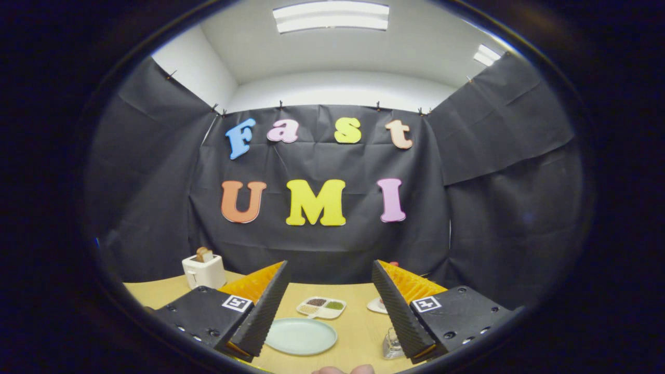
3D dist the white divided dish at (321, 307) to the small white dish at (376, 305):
20.7 centimetres
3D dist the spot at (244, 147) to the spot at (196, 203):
56.7 centimetres
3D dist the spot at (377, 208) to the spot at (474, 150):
73.3 centimetres
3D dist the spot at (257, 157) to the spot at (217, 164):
32.2 centimetres
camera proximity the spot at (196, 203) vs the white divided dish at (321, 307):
the white divided dish at (321, 307)
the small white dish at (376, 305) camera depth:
47.1 centimetres
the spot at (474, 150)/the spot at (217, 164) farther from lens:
the spot at (217, 164)
